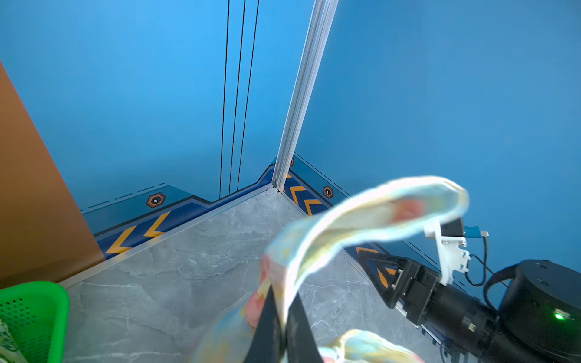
what's the real distance the point at column 247, row 52 to the point at column 507, row 317
(a) 1691 mm
(b) 994 mm
(c) 584 mm
(d) 2878 mm
c
Order the point at column 496, row 20 and the point at column 247, row 181 by distance to the camera: which is closest?
(a) the point at column 496, row 20
(b) the point at column 247, row 181
a
Find the distance between the point at column 512, row 53 and the camera.
(a) 520 mm
(b) 763 mm
(c) 354 mm
(d) 1121 mm
c
what's the real distance the point at column 512, row 53 to the point at column 367, row 63
(a) 151 mm
(b) 745 mm
(c) 437 mm
(d) 257 mm
d
Give me the direct distance from the point at column 247, row 181 to the point at column 205, row 13.
(a) 492 mm
(b) 278 mm
(c) 158 mm
a
Work out how far the point at column 507, row 317 is from the camera's viewpoint.
(a) 383 mm
(b) 207 mm
b
Quick one: depth of the point at column 247, row 52?
(a) 287 mm
(b) 481 mm
b
